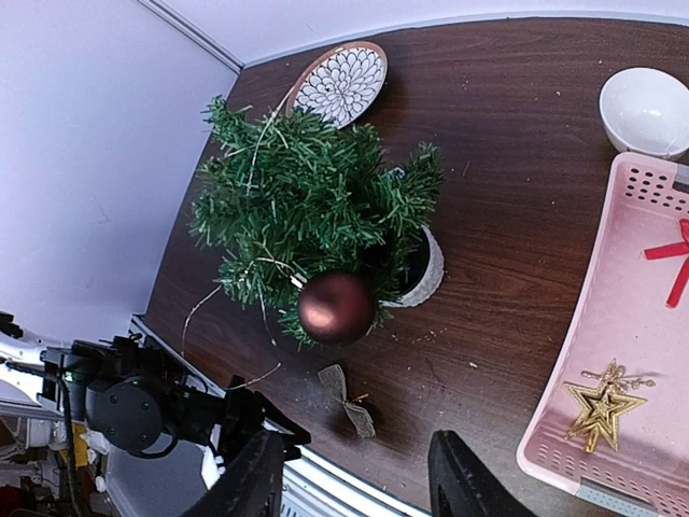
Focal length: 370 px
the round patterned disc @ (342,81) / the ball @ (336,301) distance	51.9 cm.
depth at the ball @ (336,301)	20.9 cm.
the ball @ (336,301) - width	4.5 cm.
